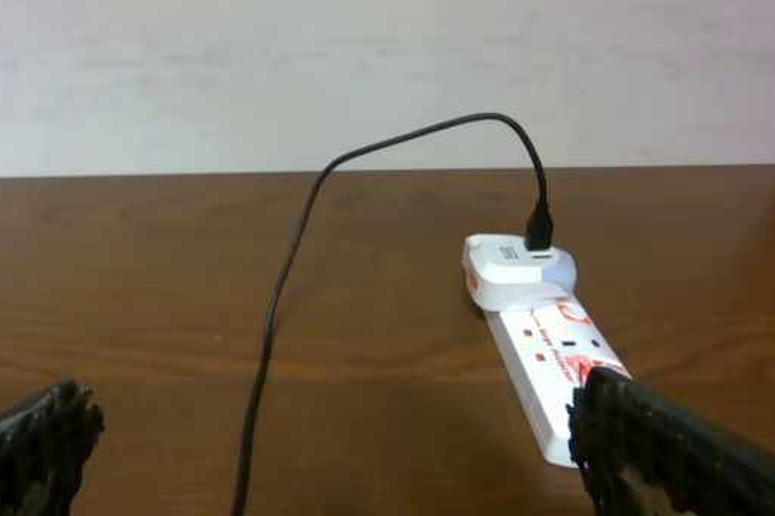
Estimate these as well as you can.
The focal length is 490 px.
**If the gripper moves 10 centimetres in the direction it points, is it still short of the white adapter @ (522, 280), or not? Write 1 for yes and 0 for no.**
1

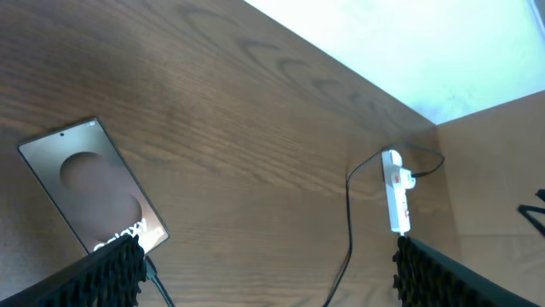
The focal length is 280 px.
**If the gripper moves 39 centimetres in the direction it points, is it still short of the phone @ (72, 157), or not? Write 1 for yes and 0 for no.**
0

